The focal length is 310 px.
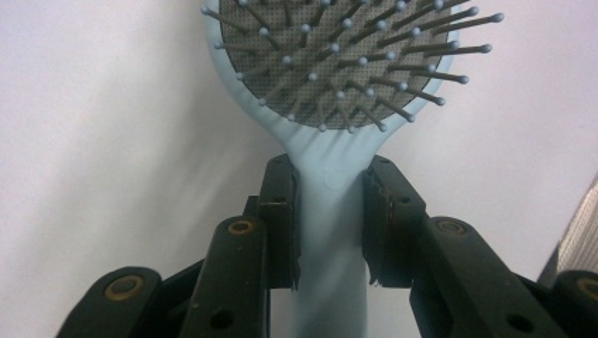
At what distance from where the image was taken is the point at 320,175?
0.276 ft

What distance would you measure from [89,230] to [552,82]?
8.75 inches

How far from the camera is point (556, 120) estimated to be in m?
0.143

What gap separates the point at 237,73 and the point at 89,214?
106 millimetres

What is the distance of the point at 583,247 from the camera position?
0.145 meters

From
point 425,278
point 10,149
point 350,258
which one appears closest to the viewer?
point 425,278

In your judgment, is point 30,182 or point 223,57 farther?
point 30,182

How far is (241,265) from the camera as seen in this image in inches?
2.38

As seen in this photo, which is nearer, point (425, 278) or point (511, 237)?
point (425, 278)

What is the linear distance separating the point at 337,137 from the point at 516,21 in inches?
4.85

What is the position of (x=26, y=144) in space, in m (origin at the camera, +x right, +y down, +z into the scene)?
(-0.120, -0.011, 0.133)

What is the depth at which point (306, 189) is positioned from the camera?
8.7cm

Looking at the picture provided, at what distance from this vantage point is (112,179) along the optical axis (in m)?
0.135

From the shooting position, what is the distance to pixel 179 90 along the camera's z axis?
5.32 inches

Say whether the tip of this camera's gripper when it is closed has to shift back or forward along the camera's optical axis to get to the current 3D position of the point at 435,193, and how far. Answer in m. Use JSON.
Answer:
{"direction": "forward", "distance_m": 0.030}

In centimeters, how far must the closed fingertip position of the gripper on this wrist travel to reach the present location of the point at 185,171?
6.5

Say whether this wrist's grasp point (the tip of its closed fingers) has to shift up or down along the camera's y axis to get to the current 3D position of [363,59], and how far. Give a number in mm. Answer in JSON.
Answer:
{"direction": "up", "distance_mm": 28}

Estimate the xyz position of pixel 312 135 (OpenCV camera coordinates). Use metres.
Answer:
(0.004, -0.009, 0.081)

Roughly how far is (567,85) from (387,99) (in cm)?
12.2

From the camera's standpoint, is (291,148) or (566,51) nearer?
(291,148)

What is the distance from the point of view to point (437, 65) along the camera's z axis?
0.263ft

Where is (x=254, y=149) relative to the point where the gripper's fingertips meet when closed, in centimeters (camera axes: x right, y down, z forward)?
(-3.0, -1.1, 2.6)

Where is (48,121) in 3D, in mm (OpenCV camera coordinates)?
(-110, -21, 133)

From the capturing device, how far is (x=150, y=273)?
0.201 feet

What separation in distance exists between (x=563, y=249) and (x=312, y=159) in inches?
5.64

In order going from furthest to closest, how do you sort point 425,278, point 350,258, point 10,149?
point 10,149, point 350,258, point 425,278
